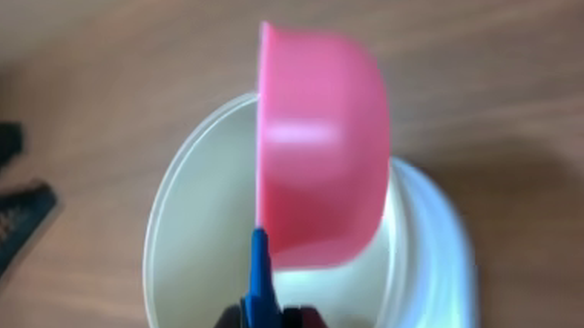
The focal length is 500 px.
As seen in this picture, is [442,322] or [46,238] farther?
[46,238]

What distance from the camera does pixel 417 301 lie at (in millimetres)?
251

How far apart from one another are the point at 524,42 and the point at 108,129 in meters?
0.46

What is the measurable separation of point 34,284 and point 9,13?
1.232 feet

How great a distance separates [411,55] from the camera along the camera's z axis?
1.128 feet

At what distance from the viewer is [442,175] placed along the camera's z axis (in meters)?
0.31

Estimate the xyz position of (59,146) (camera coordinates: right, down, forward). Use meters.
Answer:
(-0.311, -0.024, 0.650)

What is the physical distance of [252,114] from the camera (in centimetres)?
28.7

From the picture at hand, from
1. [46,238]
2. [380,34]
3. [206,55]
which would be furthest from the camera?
[46,238]

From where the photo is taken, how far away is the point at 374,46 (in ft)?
1.20

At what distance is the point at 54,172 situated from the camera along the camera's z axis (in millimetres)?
639

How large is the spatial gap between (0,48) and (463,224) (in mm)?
783

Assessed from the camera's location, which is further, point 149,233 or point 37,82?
point 37,82

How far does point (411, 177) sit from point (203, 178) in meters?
0.13

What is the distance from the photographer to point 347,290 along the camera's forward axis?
0.29 meters

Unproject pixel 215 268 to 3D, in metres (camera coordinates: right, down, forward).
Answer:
(-0.050, 0.068, 0.324)

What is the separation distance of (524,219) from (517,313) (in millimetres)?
50

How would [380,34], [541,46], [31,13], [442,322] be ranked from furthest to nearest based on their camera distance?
1. [31,13]
2. [380,34]
3. [541,46]
4. [442,322]

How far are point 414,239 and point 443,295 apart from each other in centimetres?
4.6

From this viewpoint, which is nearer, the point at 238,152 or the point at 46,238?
the point at 238,152

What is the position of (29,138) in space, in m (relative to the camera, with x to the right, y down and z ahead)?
(-0.386, -0.037, 0.715)

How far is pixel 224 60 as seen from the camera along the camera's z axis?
471 mm

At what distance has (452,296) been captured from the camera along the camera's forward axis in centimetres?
26.7
